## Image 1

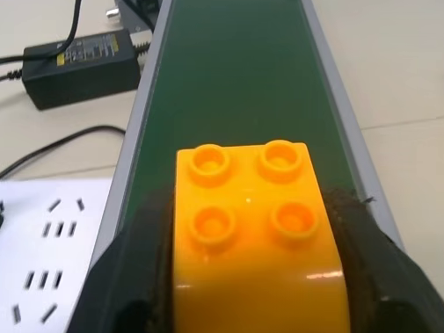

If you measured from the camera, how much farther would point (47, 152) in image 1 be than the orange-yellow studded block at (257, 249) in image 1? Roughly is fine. 196 mm
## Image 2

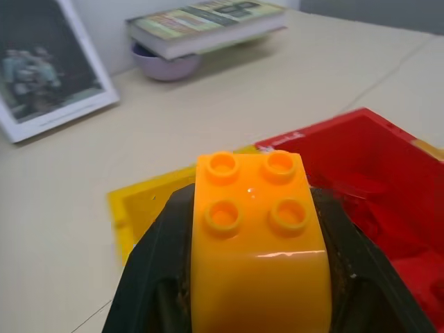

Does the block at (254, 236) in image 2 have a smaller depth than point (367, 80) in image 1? yes
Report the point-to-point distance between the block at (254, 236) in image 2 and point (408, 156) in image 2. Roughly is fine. 211 mm
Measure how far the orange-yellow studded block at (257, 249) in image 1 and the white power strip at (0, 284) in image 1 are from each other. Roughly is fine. 162 mm
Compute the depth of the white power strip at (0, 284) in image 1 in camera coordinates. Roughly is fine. 169 mm
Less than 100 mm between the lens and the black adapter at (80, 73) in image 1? no
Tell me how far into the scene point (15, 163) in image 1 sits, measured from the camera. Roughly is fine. 251 mm
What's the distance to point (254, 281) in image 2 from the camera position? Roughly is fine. 61 mm
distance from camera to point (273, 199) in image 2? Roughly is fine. 72 mm
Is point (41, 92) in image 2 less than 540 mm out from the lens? yes
